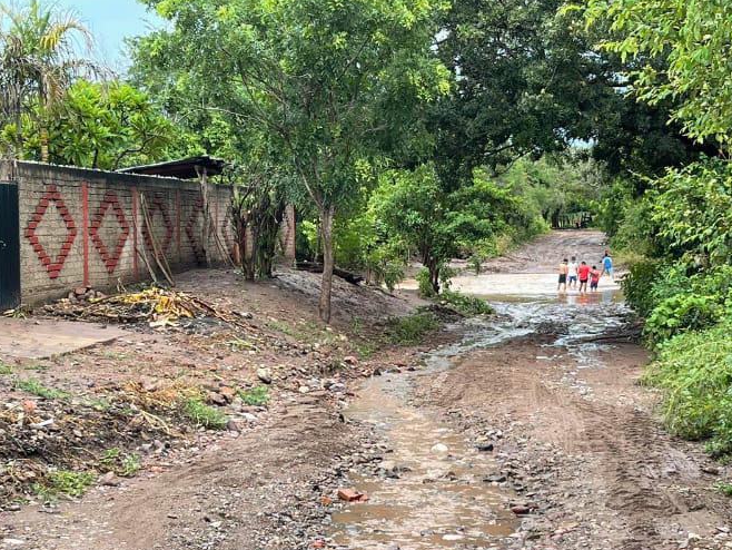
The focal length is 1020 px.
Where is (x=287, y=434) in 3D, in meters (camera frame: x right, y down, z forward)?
(-0.88, 1.79, 11.41)

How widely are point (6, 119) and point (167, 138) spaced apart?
16.2 feet

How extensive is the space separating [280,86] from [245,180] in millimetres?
3670

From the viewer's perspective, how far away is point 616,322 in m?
26.2

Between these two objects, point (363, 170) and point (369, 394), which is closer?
point (369, 394)

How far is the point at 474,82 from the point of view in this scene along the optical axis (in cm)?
2177

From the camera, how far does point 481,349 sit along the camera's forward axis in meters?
20.6

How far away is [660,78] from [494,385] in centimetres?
676

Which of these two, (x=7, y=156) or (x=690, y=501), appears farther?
(x=7, y=156)

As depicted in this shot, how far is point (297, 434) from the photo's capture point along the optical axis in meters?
11.4

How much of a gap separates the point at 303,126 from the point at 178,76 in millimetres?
2343

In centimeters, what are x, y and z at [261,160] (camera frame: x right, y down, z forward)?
(-197, -215, 1982)

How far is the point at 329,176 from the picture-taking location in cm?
1925

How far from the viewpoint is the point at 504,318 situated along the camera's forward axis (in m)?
28.2

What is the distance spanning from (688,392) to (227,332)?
26.4ft

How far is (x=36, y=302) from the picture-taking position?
16758mm

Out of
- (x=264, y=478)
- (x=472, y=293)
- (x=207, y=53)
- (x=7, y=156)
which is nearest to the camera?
(x=264, y=478)

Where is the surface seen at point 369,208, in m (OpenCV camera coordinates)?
(0.12, -1.70, 26.80)

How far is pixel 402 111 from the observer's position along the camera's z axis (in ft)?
62.9

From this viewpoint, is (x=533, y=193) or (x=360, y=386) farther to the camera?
(x=533, y=193)

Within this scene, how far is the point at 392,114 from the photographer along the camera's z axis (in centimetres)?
1914

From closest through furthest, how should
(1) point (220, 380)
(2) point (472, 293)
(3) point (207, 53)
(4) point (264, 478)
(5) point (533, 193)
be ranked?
(4) point (264, 478) < (1) point (220, 380) < (3) point (207, 53) < (2) point (472, 293) < (5) point (533, 193)

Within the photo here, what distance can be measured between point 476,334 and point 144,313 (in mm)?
9605
